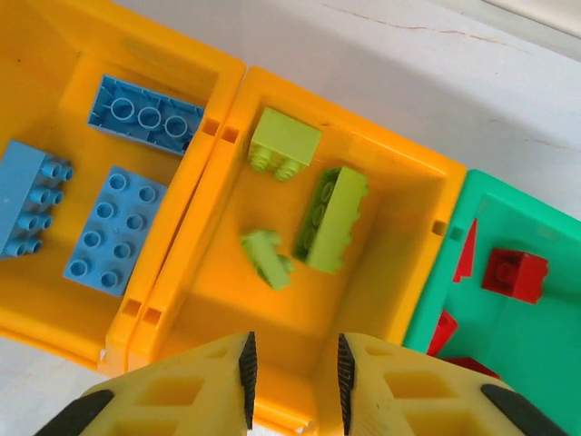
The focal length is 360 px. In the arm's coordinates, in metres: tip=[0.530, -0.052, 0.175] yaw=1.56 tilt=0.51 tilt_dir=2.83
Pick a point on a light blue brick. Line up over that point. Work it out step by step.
Light blue brick: at (102, 262)
Going straight down, the gripper lands at: (260, 279)
Error right in the picture ≈ -0.085 m
Error up in the picture ≈ 0.015 m
Picture right, in the arm's axes = (cos(yaw), sin(yaw)) = (cos(1.56), sin(1.56)) = (0.011, 1.000)
Picture up, in the arm's axes = (-sin(yaw), cos(yaw)) = (-1.000, 0.011)
Move = error right × picture right + error up × picture up = -0.085 × (0.011, 1.000) + 0.015 × (-1.000, 0.011) = (-0.016, -0.085) m
New position = tip + move = (0.530, -0.052) + (-0.016, -0.085) = (0.514, -0.137) m
Distance to move = √((-0.016)² + (-0.085)²) = 0.086 m
Lined up before the move (within 0.02 m)? 0.086 ≥ 0.02, so no
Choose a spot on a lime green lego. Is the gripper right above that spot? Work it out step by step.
Lime green lego: at (283, 144)
Going straight down, the gripper lands at: (260, 279)
Error right in the picture ≈ 0.008 m
Error up in the picture ≈ 0.074 m
Picture right, in the arm's axes = (cos(yaw), sin(yaw)) = (cos(1.56), sin(1.56)) = (0.011, 1.000)
Picture up, in the arm's axes = (-sin(yaw), cos(yaw)) = (-1.000, 0.011)
Move = error right × picture right + error up × picture up = 0.008 × (0.011, 1.000) + 0.074 × (-1.000, 0.011) = (-0.074, 0.009) m
New position = tip + move = (0.530, -0.052) + (-0.074, 0.009) = (0.456, -0.043) m
Distance to move = √((-0.074)² + 0.009²) = 0.075 m
Lined up (within 0.02 m)? 0.075 ≥ 0.02, so no
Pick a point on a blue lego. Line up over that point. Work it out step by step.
Blue lego: at (130, 111)
Going straight down, the gripper lands at: (260, 279)
Error right in the picture ≈ -0.078 m
Error up in the picture ≈ 0.103 m
Picture right, in the arm's axes = (cos(yaw), sin(yaw)) = (cos(1.56), sin(1.56)) = (0.011, 1.000)
Picture up, in the arm's axes = (-sin(yaw), cos(yaw)) = (-1.000, 0.011)
Move = error right × picture right + error up × picture up = -0.078 × (0.011, 1.000) + 0.103 × (-1.000, 0.011) = (-0.104, -0.077) m
New position = tip + move = (0.530, -0.052) + (-0.104, -0.077) = (0.426, -0.129) m
Distance to move = √((-0.104)² + (-0.077)²) = 0.129 m
Lined up before the move (within 0.02 m)? 0.129 ≥ 0.02, so no
